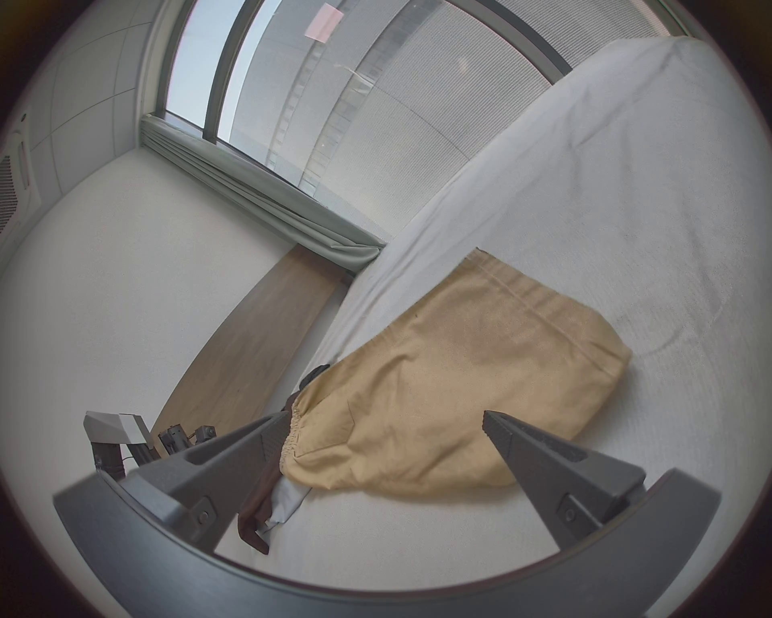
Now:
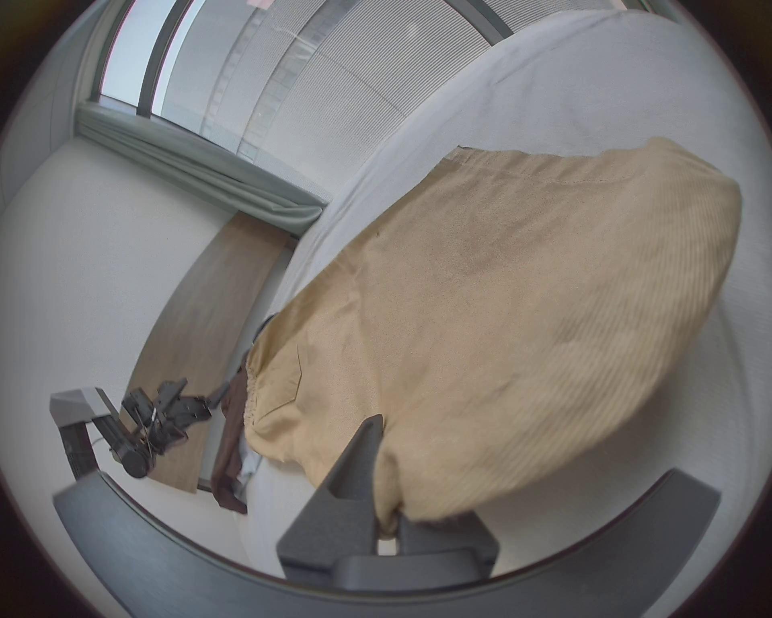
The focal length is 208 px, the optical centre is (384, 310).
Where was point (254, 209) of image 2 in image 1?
[313, 243]
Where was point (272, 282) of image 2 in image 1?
[324, 317]
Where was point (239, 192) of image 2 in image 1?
[300, 226]
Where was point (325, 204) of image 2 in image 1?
[382, 245]
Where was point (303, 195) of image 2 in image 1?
[362, 235]
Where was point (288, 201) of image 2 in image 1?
[346, 239]
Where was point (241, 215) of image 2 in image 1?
[300, 248]
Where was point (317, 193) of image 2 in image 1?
[376, 233]
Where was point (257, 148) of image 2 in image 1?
[318, 184]
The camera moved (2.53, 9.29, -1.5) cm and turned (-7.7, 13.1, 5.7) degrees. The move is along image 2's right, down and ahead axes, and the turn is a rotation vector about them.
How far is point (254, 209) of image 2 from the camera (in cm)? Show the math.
In image 1: (313, 243)
Lens distortion: too large to triangulate
Depth ~ 103.0 cm
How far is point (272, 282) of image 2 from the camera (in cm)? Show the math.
In image 1: (324, 317)
Lens distortion: too large to triangulate
Depth ~ 108.8 cm
